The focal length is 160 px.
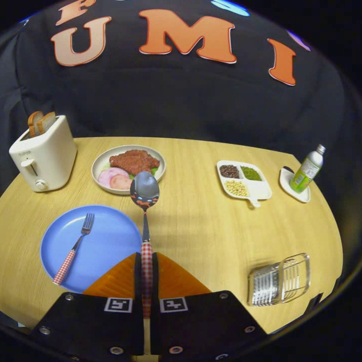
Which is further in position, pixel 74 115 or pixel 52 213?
pixel 74 115

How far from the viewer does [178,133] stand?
67.6cm

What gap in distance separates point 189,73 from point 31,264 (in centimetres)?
78.2

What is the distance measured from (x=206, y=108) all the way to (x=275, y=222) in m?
0.510

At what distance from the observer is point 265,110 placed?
568 millimetres

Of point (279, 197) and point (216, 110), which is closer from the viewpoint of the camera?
point (279, 197)

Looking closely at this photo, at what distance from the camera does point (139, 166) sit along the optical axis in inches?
16.52

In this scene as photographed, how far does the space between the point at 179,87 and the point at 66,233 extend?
628 mm

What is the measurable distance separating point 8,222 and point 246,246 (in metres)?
0.575

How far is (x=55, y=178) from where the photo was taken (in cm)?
31.7

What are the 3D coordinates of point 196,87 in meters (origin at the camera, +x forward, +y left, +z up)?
(0.521, -0.077, 0.395)

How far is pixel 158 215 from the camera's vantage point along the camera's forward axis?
1.115 ft

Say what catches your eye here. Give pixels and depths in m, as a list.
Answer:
- small white coaster (285, 181): 0.472 m
- light wooden table (193, 226): 0.329 m
- round blue plate (102, 241): 0.260 m

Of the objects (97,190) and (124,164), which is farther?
(124,164)

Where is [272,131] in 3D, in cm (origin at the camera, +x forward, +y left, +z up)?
(64.6, -43.4, 25.9)

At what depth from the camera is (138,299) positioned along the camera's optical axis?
0.065 m

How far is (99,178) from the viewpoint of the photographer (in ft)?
1.247

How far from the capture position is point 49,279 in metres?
0.173
